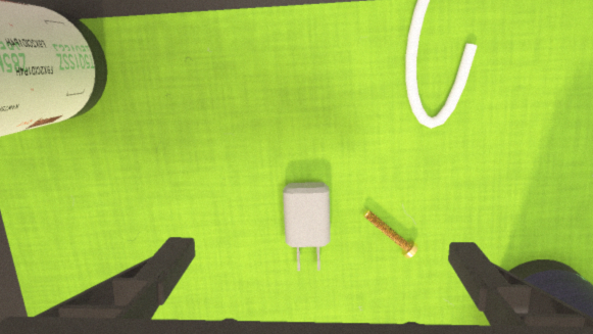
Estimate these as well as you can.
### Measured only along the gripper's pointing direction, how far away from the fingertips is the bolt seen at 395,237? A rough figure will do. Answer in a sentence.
Projected onto the approach axis, the distance from the fingertips to the bolt seen at 395,237 comes to 12 centimetres.

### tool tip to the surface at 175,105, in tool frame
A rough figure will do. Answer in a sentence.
The end effector reaches the surface at 175,105 with its fingertips after moving 9 centimetres to the left, 4 centimetres up and 12 centimetres forward.

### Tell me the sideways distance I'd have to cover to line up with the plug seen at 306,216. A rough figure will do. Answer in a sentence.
The lateral shift required before the jaws line up with the plug seen at 306,216 is 1 centimetre to the left.

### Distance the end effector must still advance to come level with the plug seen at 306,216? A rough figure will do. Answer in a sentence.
The axial distance from the jaws to the plug seen at 306,216 is 11 centimetres.

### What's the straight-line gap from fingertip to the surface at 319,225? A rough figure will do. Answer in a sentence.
The gap from the gripper tips to the surface at 319,225 is around 11 centimetres.

